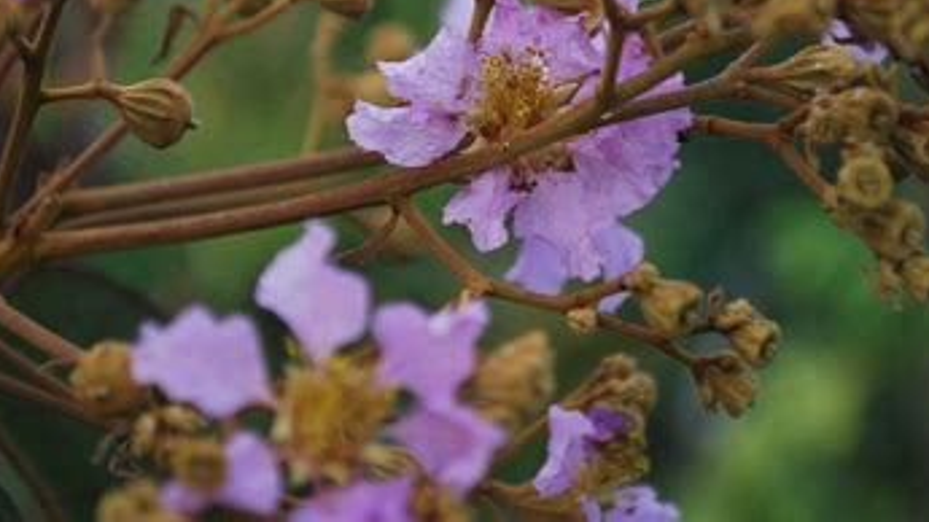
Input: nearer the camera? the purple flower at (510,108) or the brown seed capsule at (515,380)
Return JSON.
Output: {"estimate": "brown seed capsule"}
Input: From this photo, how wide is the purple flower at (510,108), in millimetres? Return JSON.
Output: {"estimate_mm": 38}
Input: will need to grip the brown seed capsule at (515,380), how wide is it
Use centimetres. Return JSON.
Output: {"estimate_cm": 0.9}
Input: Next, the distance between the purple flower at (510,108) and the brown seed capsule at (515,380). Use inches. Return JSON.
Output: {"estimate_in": 2.7}
